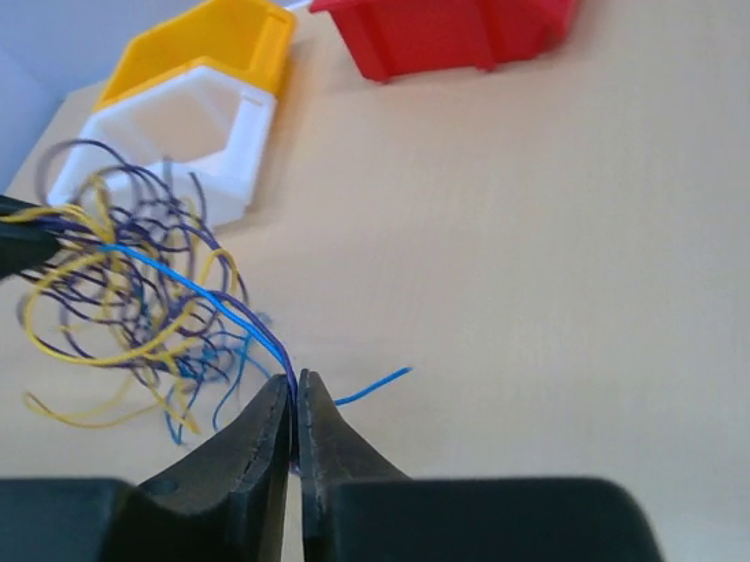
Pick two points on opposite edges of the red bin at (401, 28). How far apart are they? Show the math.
Actual size ≈ 16.4 cm
Edges: (342, 32), (566, 32)
Size in pixels = 566 - 342 = 224 px
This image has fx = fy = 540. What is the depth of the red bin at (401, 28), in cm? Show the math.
Distance from the camera = focal length × actual size / size in pixels = 540 × 16.4 / 224 = 39.5 cm
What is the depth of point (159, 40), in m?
0.554
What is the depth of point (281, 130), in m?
0.485
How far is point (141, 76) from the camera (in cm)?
57.0
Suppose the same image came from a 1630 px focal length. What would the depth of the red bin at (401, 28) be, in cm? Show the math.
Distance from the camera = focal length × actual size / size in pixels = 1630 × 16.4 / 224 = 119.3 cm
